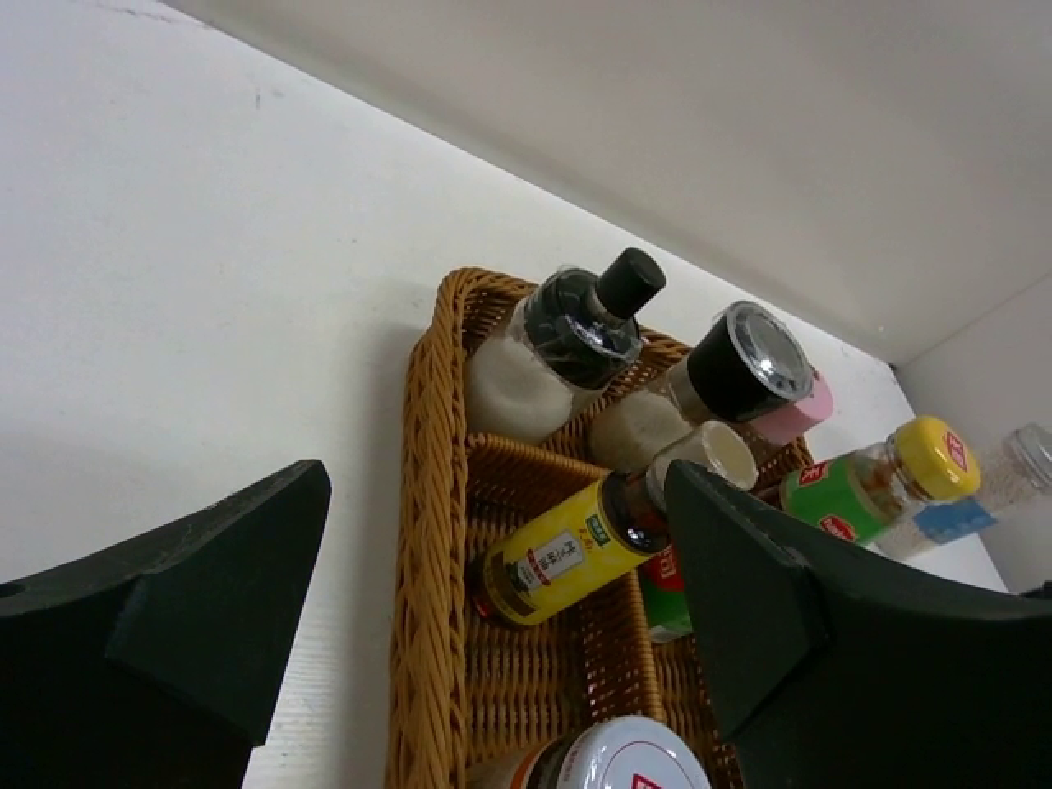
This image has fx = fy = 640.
To grasp the yellow label at 567,551, what opening width is needed (cm)? Answer in JSON.
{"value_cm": 4.0}
Depth to the blue label at 944,521, please. I need it in cm. Answer in JSON.
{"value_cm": 52.6}
